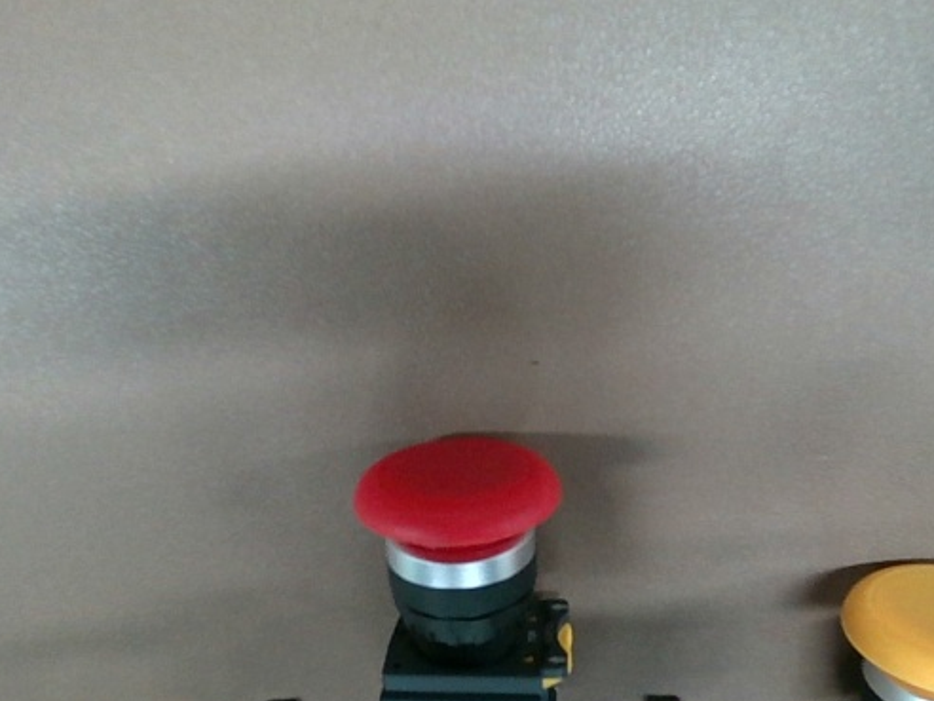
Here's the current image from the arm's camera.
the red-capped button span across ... 3.8 centimeters
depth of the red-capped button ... 13.3 centimeters
